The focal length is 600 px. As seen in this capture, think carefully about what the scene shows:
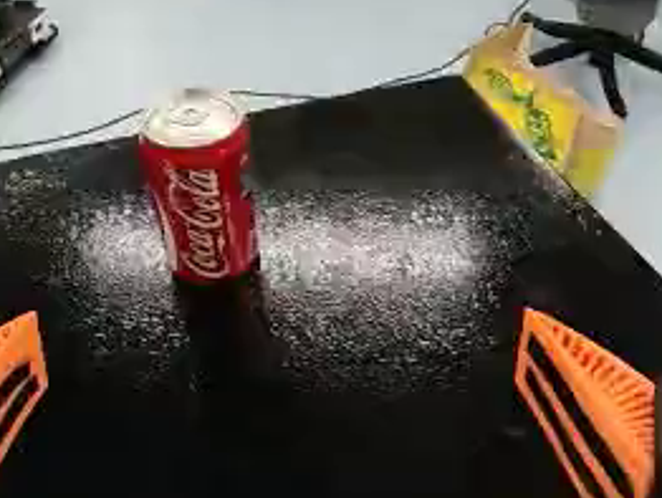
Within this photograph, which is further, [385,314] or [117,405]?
[385,314]

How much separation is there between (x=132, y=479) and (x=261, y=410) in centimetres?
6.6

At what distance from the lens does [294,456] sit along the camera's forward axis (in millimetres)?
287

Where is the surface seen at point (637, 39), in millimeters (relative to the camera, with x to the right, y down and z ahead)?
(962, -664, 1934)

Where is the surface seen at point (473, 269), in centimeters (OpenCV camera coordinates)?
(8.4, 1.1, 36.9)

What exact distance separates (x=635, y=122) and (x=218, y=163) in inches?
72.91

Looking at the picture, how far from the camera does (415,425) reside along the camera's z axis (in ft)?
0.986

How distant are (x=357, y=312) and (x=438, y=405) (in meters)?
0.066

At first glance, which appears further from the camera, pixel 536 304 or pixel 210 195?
pixel 536 304

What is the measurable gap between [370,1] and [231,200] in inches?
92.76

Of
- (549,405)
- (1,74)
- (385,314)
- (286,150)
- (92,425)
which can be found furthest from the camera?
(1,74)

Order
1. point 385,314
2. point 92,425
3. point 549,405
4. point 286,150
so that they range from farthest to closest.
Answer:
1. point 286,150
2. point 385,314
3. point 92,425
4. point 549,405

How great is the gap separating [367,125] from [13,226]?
265mm

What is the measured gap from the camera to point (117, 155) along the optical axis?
43.9 cm

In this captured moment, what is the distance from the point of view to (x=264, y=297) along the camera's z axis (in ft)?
1.147

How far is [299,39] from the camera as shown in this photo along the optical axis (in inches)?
86.82

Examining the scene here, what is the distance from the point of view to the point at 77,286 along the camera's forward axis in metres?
0.348

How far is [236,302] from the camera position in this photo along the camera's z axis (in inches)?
13.64

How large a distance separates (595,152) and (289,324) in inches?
51.50

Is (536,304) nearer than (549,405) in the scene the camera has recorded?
No

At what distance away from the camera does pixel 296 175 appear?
0.424m

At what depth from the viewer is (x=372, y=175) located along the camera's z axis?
42.6cm

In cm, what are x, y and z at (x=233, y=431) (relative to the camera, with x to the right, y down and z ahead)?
(-4.7, 8.6, 29.4)
